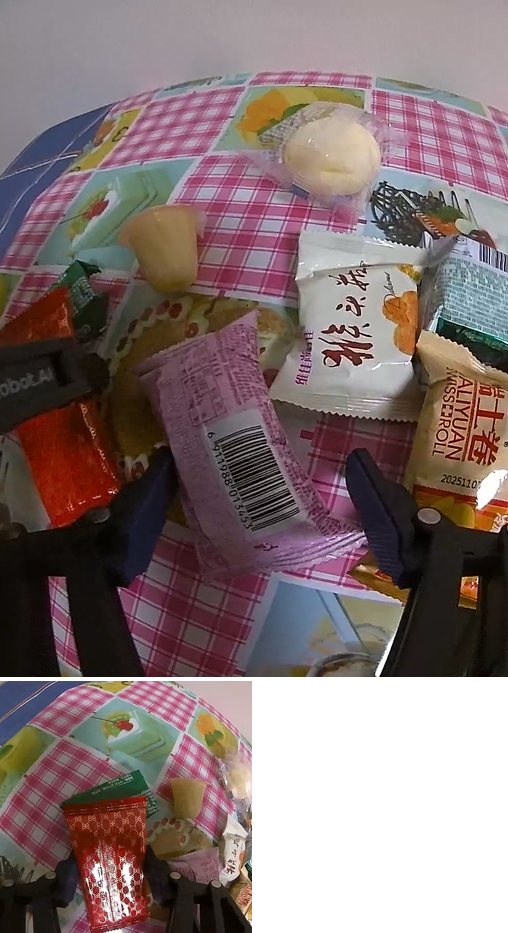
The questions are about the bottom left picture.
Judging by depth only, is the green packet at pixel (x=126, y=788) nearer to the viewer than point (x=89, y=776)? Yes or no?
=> yes
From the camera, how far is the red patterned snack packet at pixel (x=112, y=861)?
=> The depth of the red patterned snack packet at pixel (x=112, y=861) is 10 cm.
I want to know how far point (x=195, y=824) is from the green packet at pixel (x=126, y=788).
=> Measured in 3D, the distance from point (x=195, y=824) to the green packet at pixel (x=126, y=788) is 10 cm.
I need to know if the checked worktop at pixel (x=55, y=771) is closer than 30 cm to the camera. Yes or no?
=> yes
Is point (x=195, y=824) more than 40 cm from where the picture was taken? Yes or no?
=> no
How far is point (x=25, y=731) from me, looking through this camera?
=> The camera is separated from point (x=25, y=731) by 14 cm.
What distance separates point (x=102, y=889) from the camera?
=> The range from the camera to point (x=102, y=889) is 10 cm.
